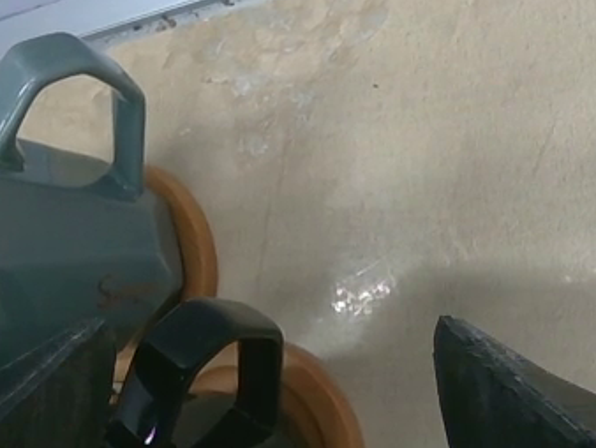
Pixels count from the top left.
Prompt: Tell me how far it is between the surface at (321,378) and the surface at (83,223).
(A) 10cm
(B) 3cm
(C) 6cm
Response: (A) 10cm

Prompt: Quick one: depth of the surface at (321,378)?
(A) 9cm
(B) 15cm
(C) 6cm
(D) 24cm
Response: (D) 24cm

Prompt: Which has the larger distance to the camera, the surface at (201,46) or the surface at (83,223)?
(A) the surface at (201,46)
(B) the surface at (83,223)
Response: (A) the surface at (201,46)

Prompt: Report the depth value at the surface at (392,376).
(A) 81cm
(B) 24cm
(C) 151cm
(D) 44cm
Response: (B) 24cm

